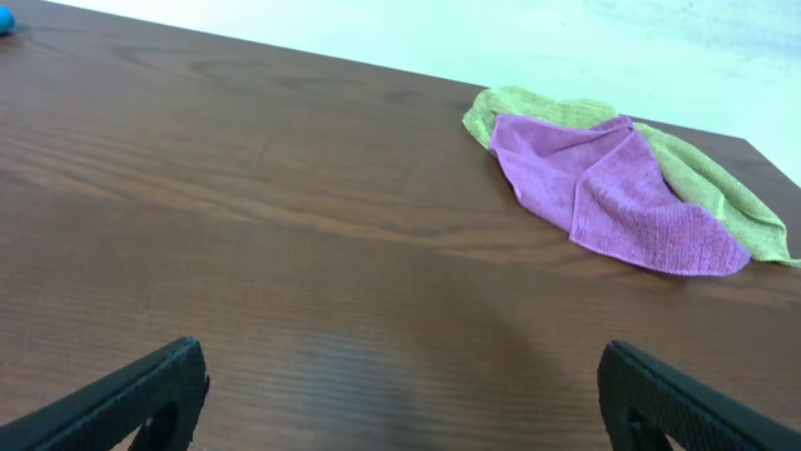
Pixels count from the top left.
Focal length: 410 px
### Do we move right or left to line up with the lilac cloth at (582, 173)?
Right

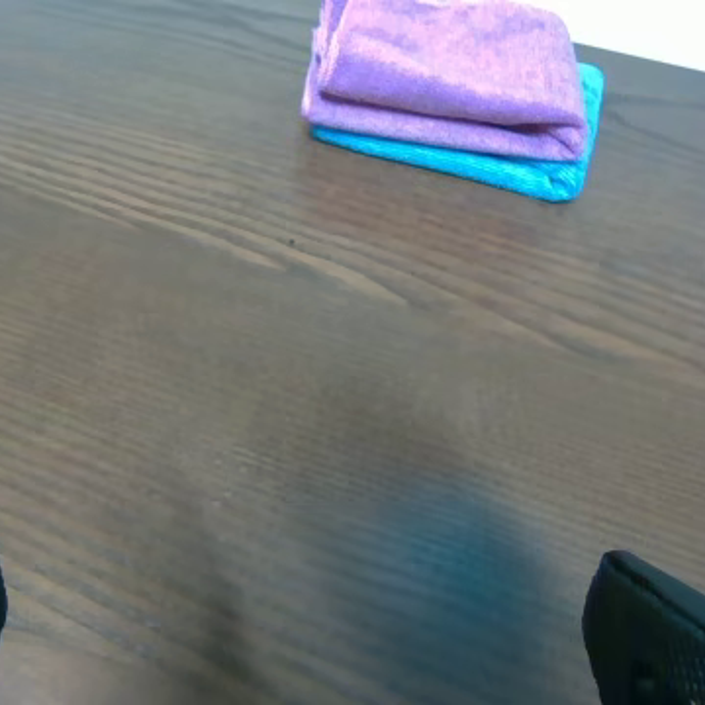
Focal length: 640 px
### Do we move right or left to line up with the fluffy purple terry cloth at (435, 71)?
Right

